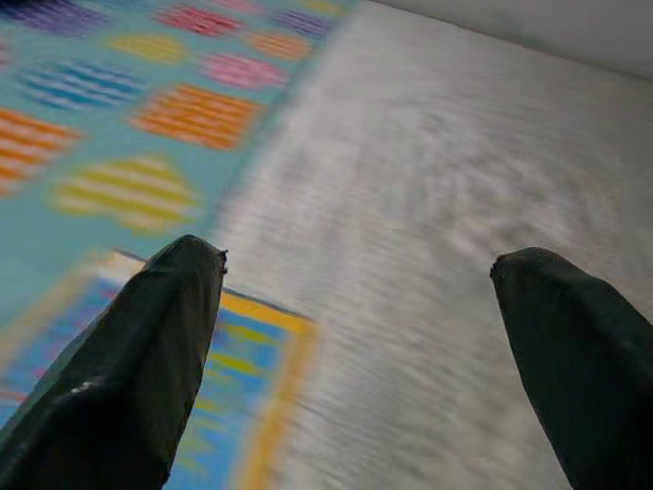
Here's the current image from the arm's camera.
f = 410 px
From this vantage point, how far off is pixel <333, 139>? I need it in centimeters. Around 52.6cm
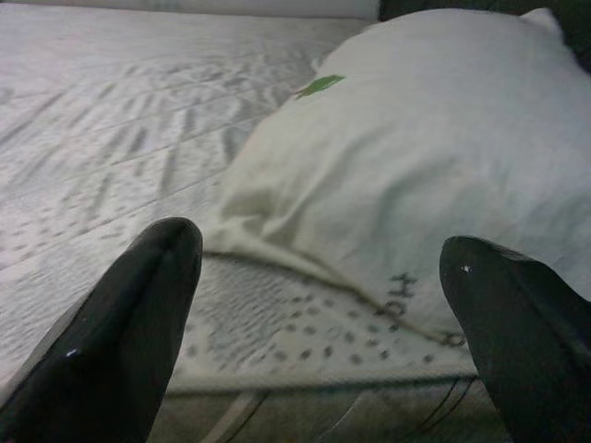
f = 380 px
From this vantage point, how far off is the pillow at pixel <443, 166>? I need it in centimeters. Around 24.2cm
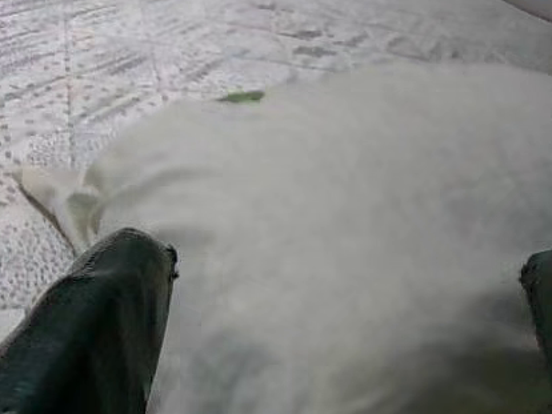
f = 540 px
From this vantage point, how far off is pixel <474, 25>? I need it in centimeters. Around 106.9cm
